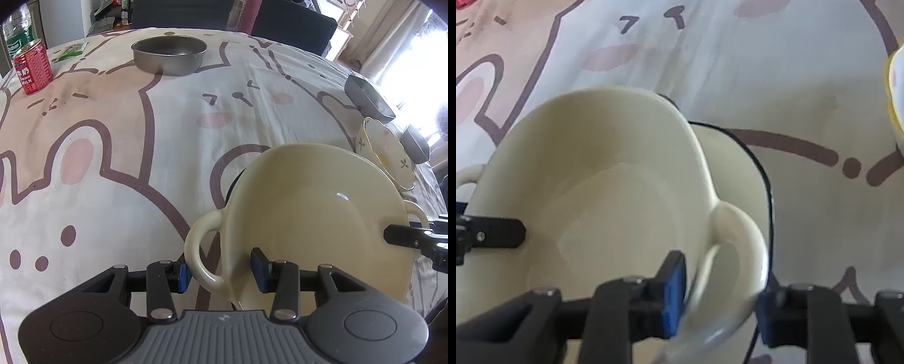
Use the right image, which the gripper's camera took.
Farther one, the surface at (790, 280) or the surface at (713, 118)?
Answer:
The surface at (713, 118) is further.
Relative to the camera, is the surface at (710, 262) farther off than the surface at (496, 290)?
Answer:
no
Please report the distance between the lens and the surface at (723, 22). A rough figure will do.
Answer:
Approximately 0.33 m.
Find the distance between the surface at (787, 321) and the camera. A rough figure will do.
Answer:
About 0.09 m from the camera.
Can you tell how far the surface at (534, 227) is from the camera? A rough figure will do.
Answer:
It's roughly 0.22 m from the lens.
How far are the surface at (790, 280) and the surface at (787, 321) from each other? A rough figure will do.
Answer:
approx 0.14 m
